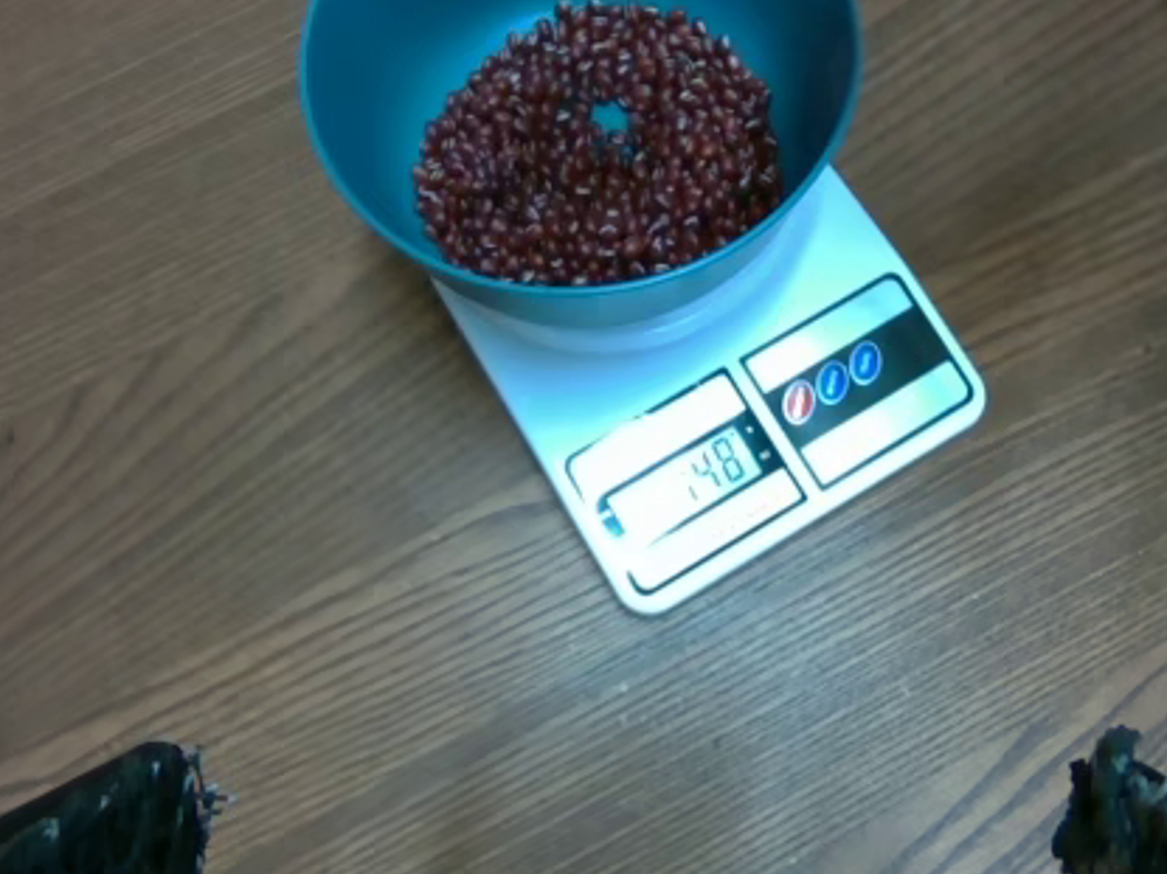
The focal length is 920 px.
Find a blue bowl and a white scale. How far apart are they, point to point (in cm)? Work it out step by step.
Blue bowl: pixel (409, 23), depth ≈ 31.2 cm
White scale: pixel (715, 417), depth ≈ 32.5 cm
Offset across the image ≈ 17.1 cm
Depth offset = 32.5 - 31.2 = 1.3 cm
Distance = √(offset across the image² + depth offset²) = √(17.1² + 1.3²) = 17.1 cm
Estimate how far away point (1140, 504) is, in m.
0.333
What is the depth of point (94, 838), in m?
0.079
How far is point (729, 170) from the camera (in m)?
0.316
